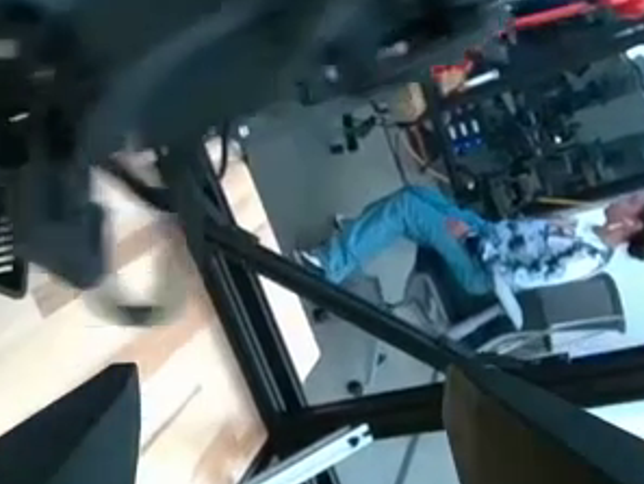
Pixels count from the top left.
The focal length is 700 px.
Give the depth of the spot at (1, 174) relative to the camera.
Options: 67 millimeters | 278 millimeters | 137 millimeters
278 millimeters
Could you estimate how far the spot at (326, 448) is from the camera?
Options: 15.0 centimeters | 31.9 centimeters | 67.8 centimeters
67.8 centimeters
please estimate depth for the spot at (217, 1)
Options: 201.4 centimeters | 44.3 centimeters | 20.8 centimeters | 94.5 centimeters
20.8 centimeters
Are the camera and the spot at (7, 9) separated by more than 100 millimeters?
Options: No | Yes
Yes
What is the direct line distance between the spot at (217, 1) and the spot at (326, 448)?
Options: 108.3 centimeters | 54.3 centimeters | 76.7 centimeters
54.3 centimeters
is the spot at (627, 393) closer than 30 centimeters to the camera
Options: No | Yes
No
